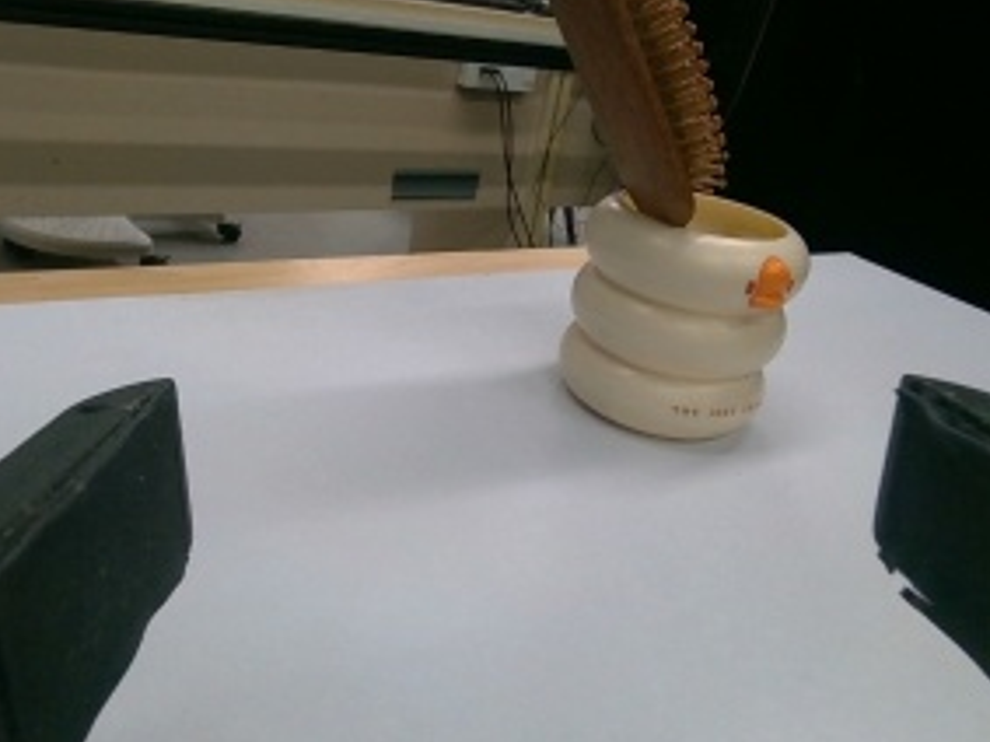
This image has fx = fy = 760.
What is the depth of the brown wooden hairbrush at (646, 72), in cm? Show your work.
Actual size ~ 4.4 cm
Edge pixels: (590, 95), (697, 53)
Size in pixels = sqrt((697 - 590)**2 + (95 - 53)**2) = 115 px
Depth = focal length * actual size / size in pixels = 760 * 4.4 / 115 = 29.1 cm
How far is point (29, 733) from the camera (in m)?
0.062
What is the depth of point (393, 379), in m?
0.375
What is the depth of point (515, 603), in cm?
24.9
